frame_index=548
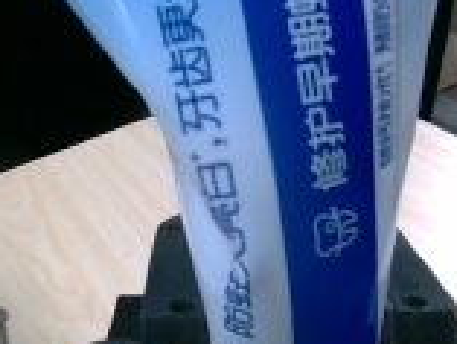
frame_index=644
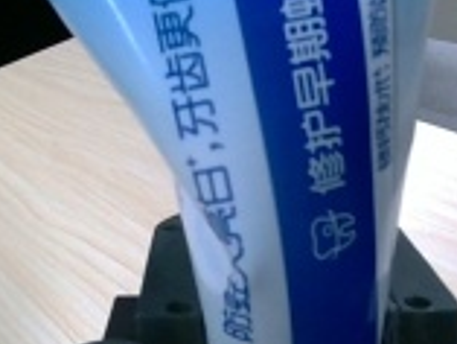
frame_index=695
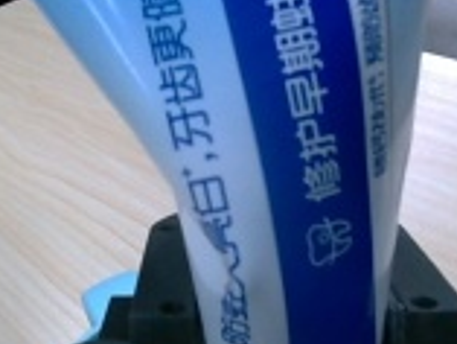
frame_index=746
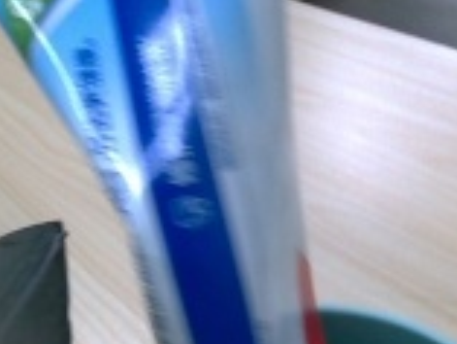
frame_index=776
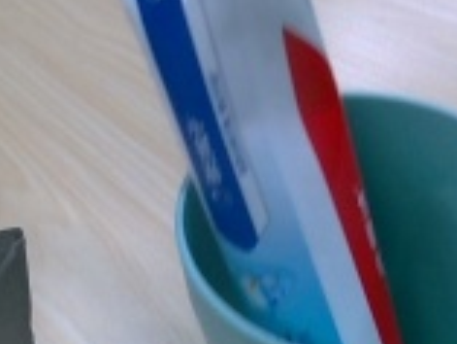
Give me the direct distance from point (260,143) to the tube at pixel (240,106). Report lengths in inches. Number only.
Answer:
0.3
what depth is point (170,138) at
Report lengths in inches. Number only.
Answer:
12.9
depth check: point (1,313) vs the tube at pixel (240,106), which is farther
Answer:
tube at pixel (240,106)
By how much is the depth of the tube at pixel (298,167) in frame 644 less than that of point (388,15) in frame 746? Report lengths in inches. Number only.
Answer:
71.2
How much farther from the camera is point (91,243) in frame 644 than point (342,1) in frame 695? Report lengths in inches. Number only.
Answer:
12.6
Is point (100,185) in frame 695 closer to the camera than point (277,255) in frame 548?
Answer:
no
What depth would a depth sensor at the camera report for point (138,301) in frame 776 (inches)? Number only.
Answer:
9.9
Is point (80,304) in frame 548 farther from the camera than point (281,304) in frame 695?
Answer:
yes
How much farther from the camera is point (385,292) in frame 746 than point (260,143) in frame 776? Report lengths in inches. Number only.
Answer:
5.5
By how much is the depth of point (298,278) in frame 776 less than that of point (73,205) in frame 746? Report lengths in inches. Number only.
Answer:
8.1
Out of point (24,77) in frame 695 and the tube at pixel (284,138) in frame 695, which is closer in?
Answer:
tube at pixel (284,138) in frame 695
